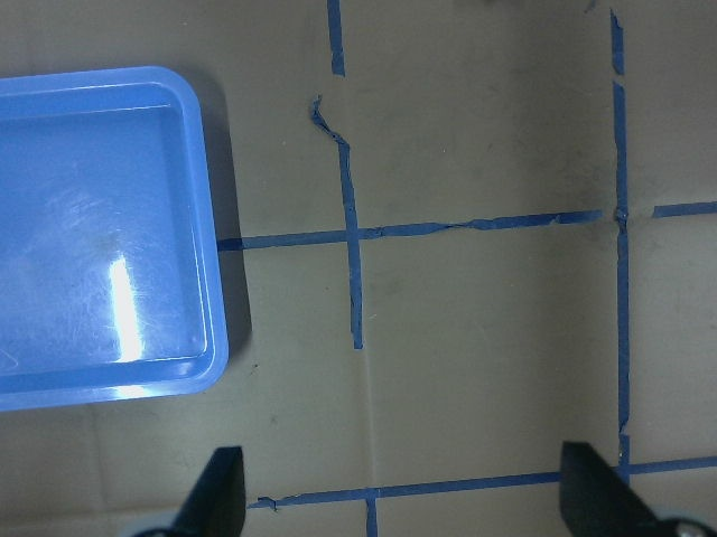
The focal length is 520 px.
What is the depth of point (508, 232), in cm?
45.4
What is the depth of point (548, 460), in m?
0.48
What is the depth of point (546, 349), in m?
0.47
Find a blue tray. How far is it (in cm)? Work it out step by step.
Position in the image: (113, 308)
Endpoints: (87, 71), (115, 398)
Apparent span = √((115 - 87)² + (398 - 71)²) = 328 px
True span ≈ 25.9 cm
Distance = focal length · true span / apparent span = 520 · 25.9 / 328 = 41.1 cm
